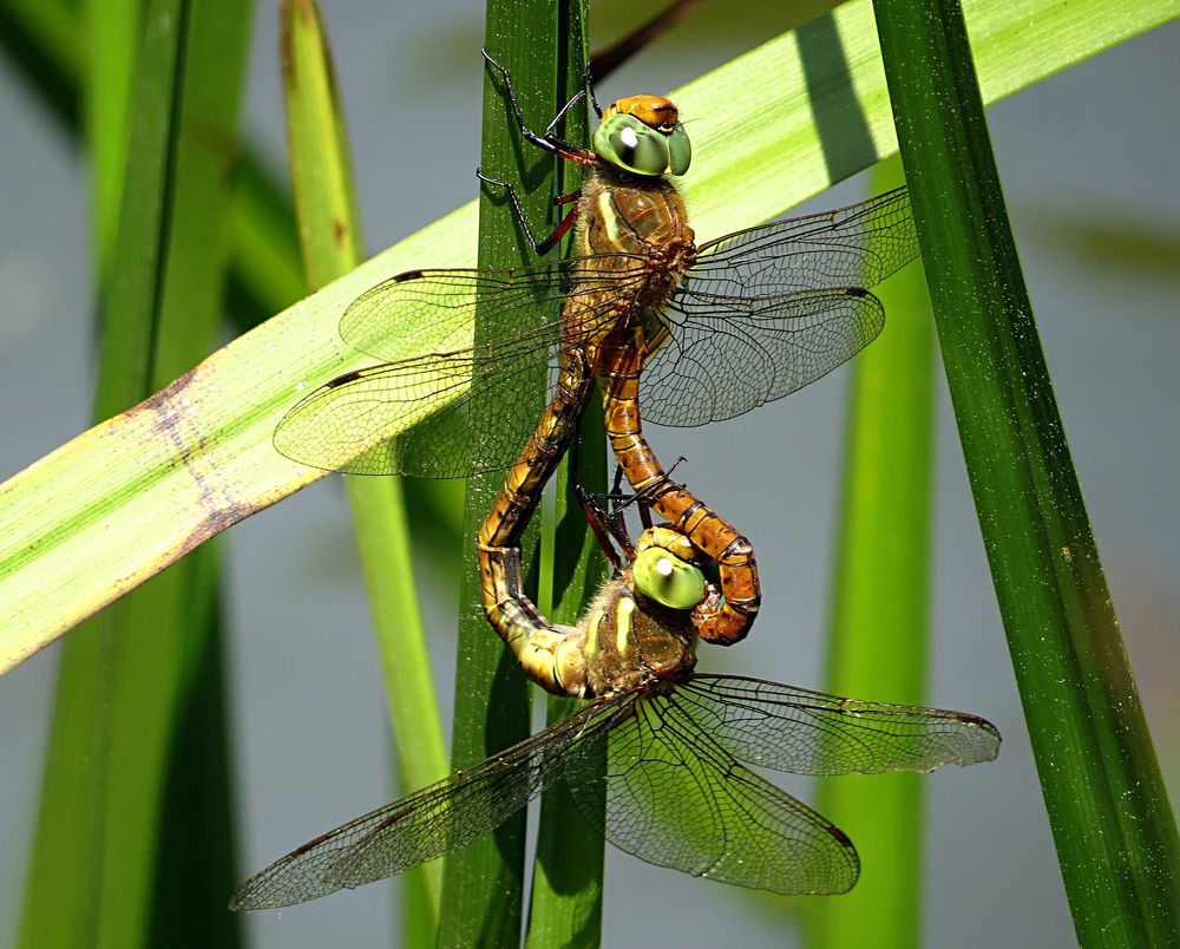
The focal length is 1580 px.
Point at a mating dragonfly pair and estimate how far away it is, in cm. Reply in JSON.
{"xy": [656, 588], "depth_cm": 18.5}
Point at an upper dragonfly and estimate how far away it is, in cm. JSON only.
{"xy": [604, 338], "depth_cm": 18.8}
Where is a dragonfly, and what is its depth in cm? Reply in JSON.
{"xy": [655, 759], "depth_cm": 19.1}
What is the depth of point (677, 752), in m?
0.191
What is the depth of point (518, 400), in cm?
17.4
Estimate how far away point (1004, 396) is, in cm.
13.6
